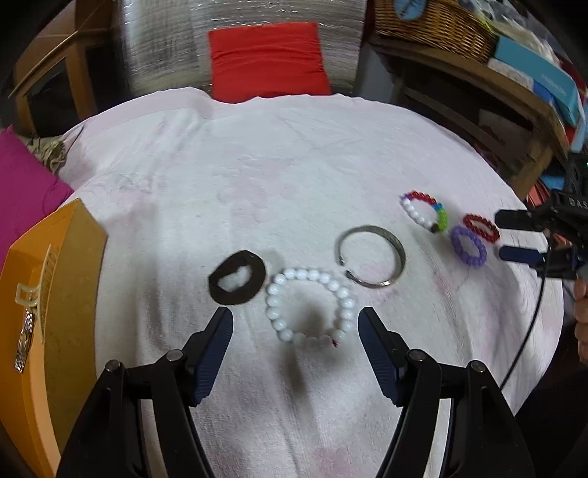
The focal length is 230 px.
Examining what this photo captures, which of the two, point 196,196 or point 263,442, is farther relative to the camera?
point 196,196

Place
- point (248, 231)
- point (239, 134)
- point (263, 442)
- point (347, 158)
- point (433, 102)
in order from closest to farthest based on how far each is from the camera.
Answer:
point (263, 442)
point (248, 231)
point (347, 158)
point (239, 134)
point (433, 102)

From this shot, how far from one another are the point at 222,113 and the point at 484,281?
576 millimetres

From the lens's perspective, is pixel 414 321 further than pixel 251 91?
No

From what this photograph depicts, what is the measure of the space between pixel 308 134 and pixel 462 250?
0.283 m

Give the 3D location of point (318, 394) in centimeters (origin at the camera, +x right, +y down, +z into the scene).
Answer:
(1.7, 9.5, 12.9)

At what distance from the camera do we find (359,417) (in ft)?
0.387

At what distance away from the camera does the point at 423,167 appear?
0.981ft

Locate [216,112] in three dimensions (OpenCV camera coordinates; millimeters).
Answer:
(-183, -333, 440)

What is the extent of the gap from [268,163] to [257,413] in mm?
268

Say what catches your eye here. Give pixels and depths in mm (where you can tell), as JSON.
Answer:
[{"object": "white bead bracelet", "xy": [311, 305]}, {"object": "white towel", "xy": [294, 166], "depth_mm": 266}, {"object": "metal cuff", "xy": [371, 256], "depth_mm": 191}, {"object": "orange box", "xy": [74, 279]}, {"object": "black hair tie", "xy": [237, 278]}]

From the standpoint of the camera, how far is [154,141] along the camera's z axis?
35.1cm

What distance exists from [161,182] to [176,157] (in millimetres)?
69

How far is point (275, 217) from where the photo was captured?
21.6 centimetres

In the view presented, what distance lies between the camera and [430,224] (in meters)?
0.212

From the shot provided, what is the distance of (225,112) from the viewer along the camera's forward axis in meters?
0.436

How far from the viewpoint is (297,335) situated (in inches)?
5.99

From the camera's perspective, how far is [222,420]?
115mm
